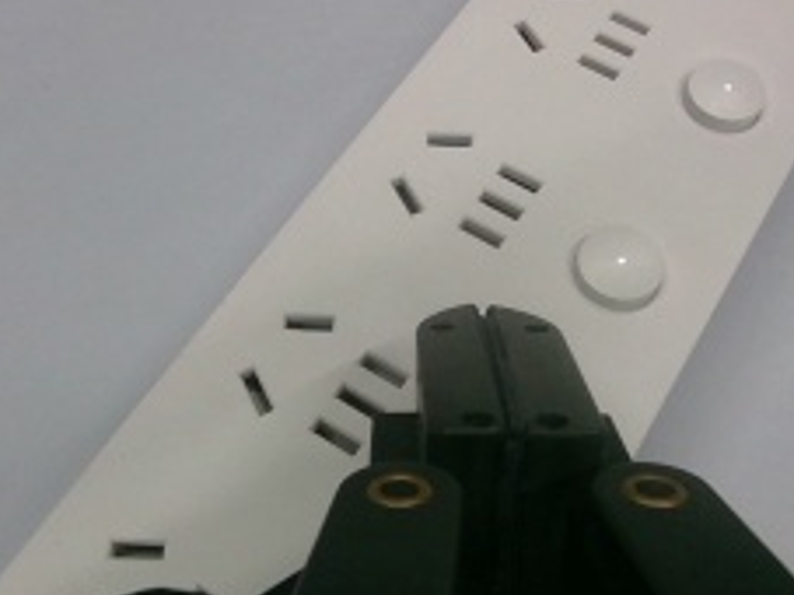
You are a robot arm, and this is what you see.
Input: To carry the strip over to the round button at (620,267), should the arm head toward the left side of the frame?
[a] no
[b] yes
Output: [a] no
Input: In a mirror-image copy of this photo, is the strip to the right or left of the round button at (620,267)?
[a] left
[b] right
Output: [b] right
